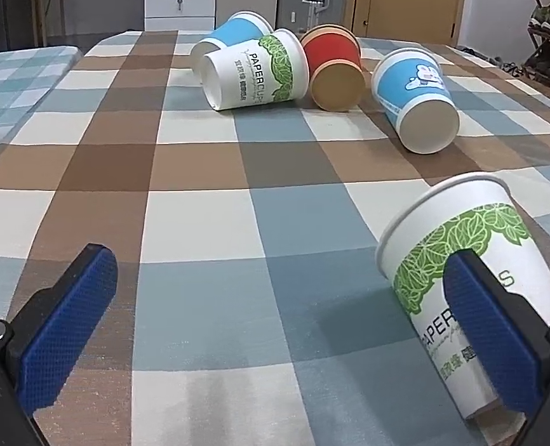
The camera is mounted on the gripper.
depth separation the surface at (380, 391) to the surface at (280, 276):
6.3 centimetres
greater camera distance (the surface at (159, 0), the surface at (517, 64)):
the surface at (517, 64)
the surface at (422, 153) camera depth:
37.1 centimetres
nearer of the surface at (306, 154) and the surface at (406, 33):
the surface at (306, 154)
